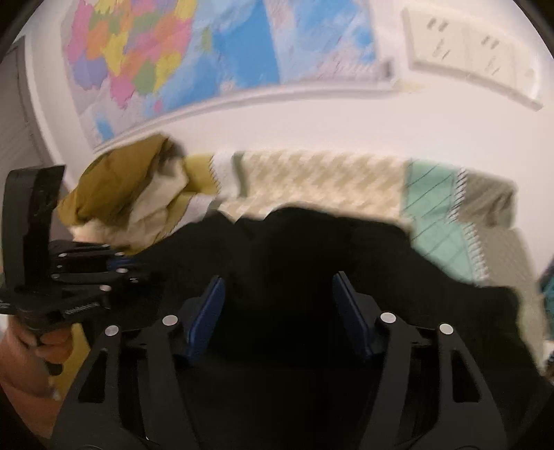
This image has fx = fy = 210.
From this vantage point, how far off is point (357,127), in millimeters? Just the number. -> 247
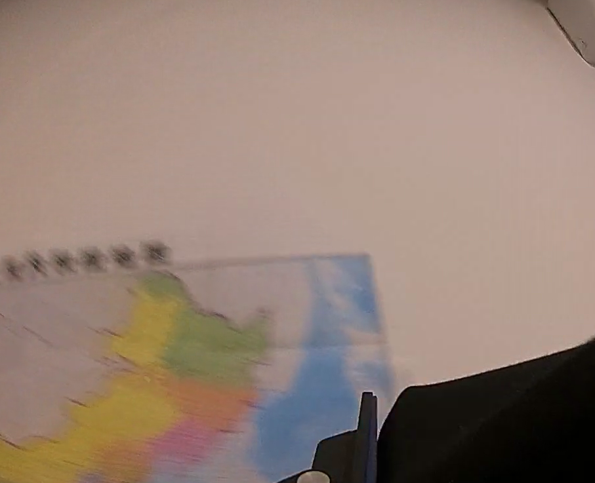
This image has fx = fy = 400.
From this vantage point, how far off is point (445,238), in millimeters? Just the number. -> 432
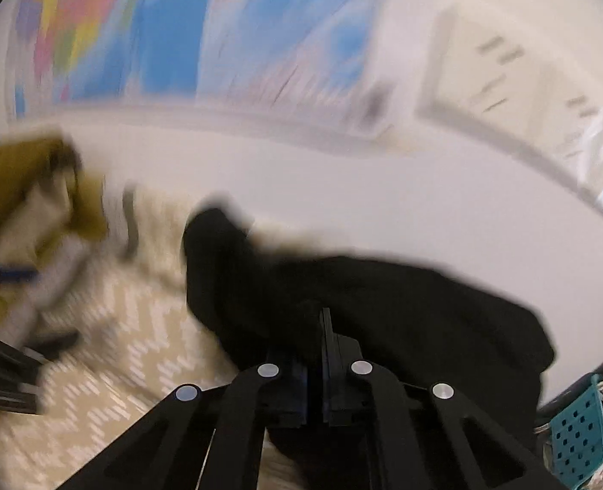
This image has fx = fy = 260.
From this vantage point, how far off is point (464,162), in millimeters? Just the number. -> 181
